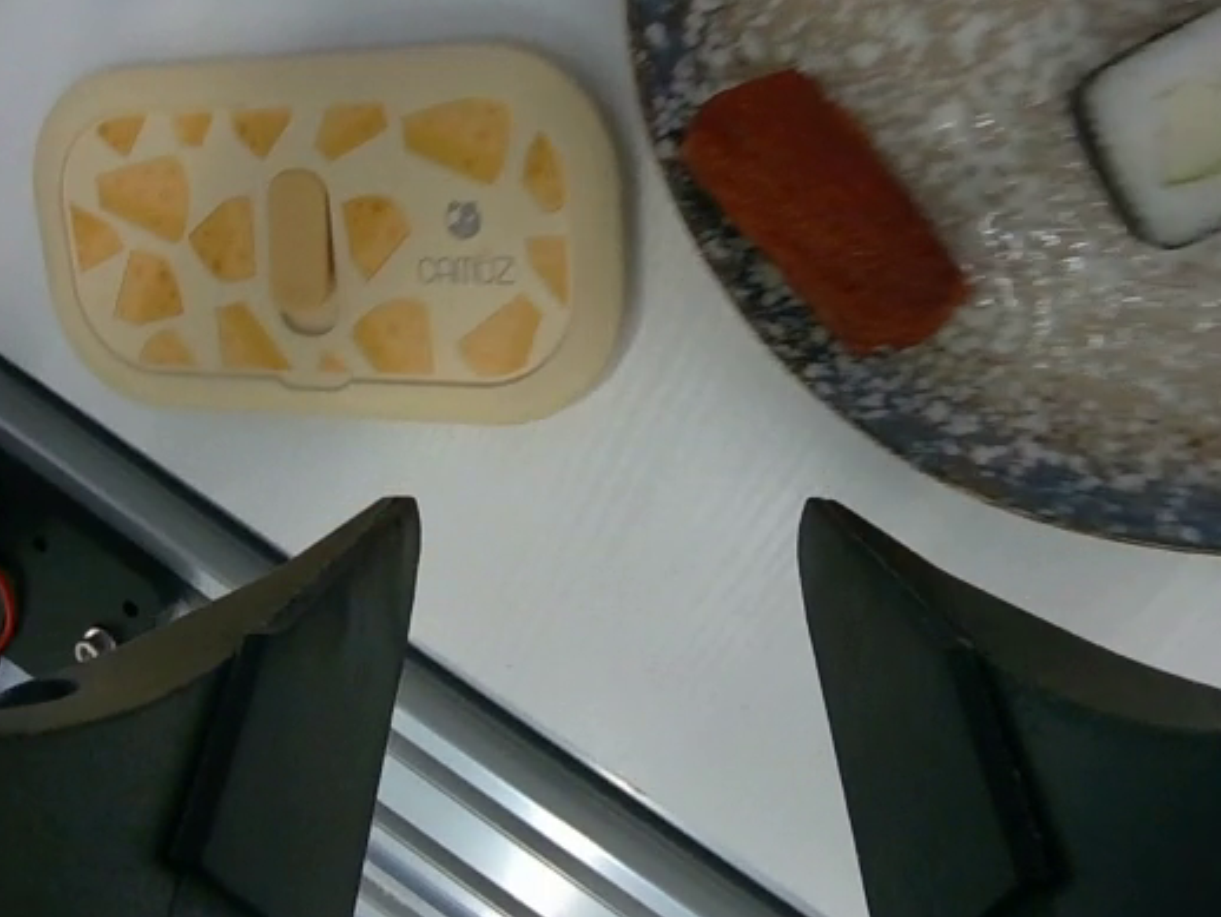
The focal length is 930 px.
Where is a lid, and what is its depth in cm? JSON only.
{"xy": [380, 232], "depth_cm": 25.6}
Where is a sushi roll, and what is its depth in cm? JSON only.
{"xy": [1217, 121], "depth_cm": 18.1}
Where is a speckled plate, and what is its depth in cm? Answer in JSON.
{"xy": [1123, 390], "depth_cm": 21.7}
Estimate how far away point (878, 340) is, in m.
0.209
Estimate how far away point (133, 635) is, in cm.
31.6
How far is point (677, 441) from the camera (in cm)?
25.7
